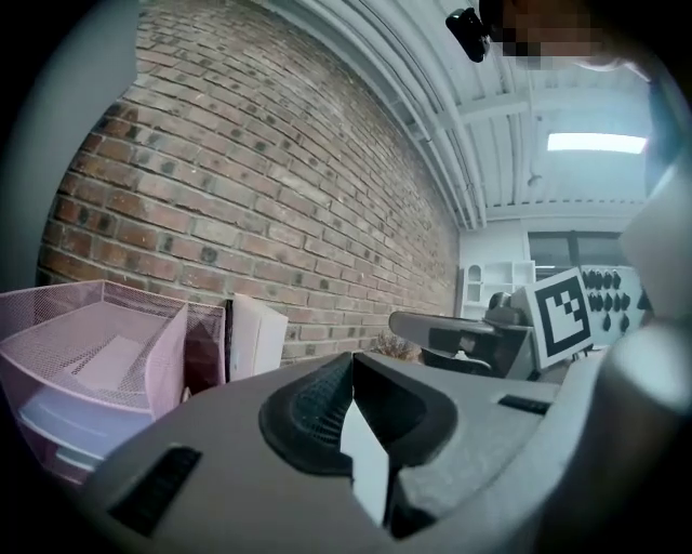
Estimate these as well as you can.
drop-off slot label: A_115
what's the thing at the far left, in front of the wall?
A pink mesh desk organizer
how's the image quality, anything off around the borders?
It's a fisheye view with heavy dark vignetting in the corners.
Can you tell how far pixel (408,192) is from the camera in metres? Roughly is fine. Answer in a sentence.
I'd say 1.03 m.
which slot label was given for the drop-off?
The drop-off slot label is A_115.
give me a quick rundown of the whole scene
Wide-angle view over a gripper with black jaws, in a room with a brick wall and a white ceiling with exposed ducts or pipes. There's a pink mesh paper tray on the left and a black-and-white fiducial marker on the right. White shelving and a window are visible in the background.
